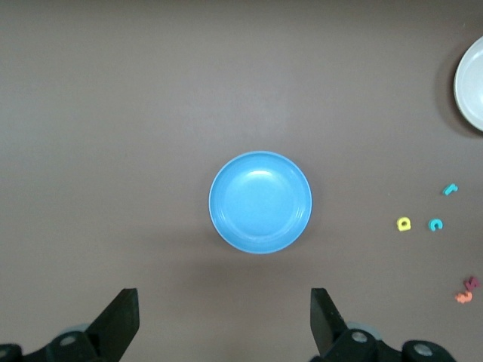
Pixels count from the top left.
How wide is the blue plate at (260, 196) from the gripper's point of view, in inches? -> It measures about 7.7 in.
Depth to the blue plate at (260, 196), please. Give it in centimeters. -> Maybe 57.9 cm.
